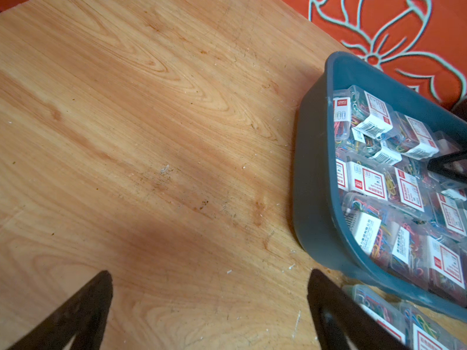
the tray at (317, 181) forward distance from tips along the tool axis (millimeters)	92
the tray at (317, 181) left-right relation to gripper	right
